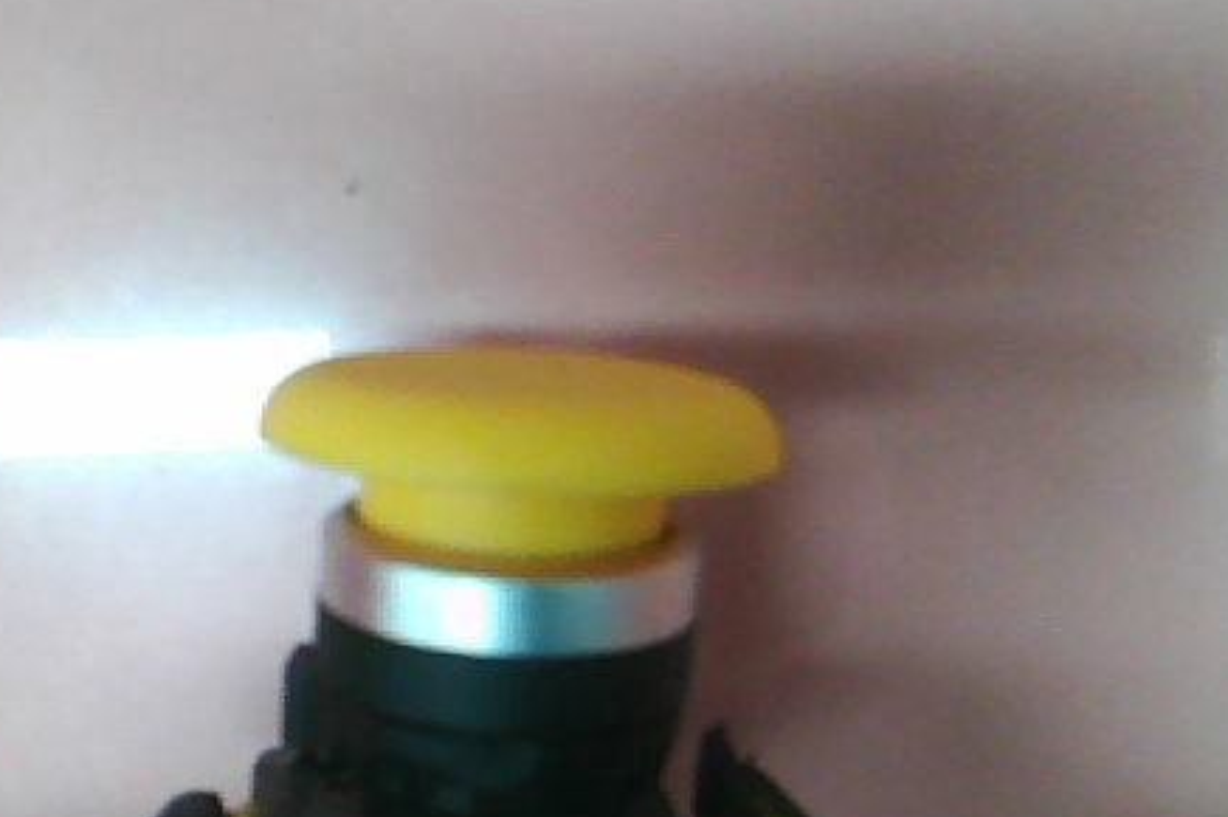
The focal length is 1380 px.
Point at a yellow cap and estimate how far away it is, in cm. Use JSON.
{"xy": [494, 452], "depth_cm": 9.5}
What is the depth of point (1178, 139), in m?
0.131
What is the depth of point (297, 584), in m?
0.143
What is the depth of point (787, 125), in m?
0.133
